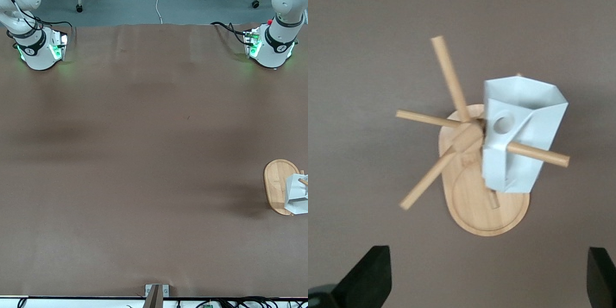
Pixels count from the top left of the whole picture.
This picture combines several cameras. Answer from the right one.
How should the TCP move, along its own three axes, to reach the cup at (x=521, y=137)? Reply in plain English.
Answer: Estimate: 20 millimetres to the right, 53 millimetres up and 139 millimetres forward.
